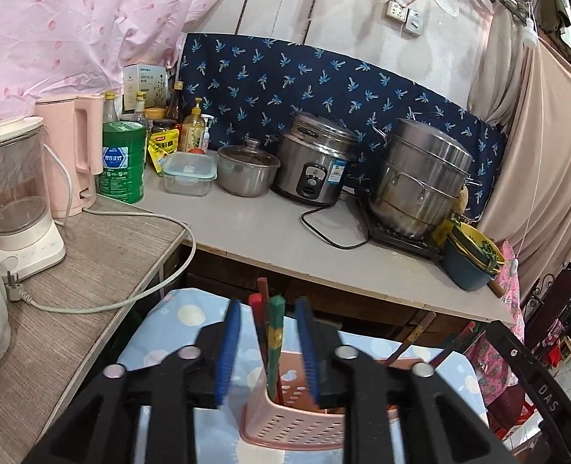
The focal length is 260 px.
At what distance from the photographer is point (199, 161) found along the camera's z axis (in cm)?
68.8

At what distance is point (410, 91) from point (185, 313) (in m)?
1.028

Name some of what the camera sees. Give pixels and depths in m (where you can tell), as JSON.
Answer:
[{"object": "pink perforated utensil basket", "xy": [300, 425], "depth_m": 0.188}, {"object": "rice cooker", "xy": [315, 159], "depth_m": 0.702}, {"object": "grey counter", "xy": [267, 234], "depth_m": 0.590}, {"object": "loose cord", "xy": [101, 309]}, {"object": "small pot", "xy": [246, 172], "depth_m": 0.682}, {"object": "blue sun-patterned cloth", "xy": [201, 458]}]

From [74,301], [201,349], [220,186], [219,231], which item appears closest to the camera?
[201,349]

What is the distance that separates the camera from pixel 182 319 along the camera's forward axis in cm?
36.9

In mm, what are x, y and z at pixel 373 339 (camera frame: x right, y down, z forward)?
(174, 205, 442)

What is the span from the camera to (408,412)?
0.057m

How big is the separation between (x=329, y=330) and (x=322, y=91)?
94.4 cm

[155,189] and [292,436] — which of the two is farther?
[155,189]

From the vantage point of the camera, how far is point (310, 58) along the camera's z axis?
78.2cm

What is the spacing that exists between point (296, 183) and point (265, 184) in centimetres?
9.0

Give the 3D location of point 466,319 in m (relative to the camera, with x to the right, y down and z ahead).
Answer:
(0.649, 0.304, 0.702)

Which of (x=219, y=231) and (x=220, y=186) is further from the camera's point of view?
(x=220, y=186)

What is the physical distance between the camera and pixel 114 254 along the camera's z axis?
353mm

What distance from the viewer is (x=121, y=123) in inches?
18.50

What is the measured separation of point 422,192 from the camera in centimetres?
61.6

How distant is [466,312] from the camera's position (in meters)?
0.548

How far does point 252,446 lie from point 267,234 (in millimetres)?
443
